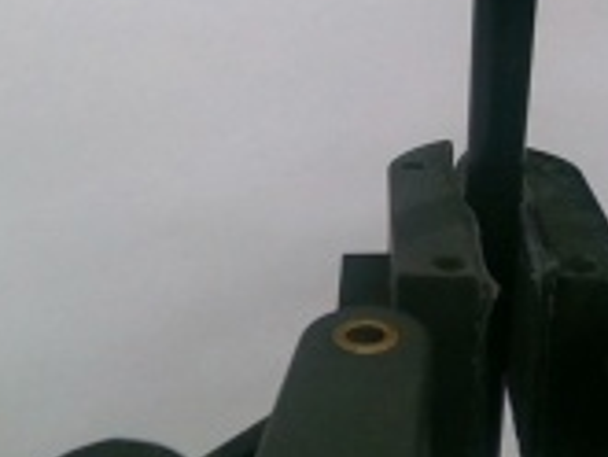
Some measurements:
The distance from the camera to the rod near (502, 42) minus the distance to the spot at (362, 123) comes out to -9 inches.
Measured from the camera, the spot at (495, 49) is 3 inches away.
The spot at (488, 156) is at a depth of 4 inches.
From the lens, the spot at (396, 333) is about 3 inches away.
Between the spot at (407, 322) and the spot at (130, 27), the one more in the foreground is the spot at (407, 322).
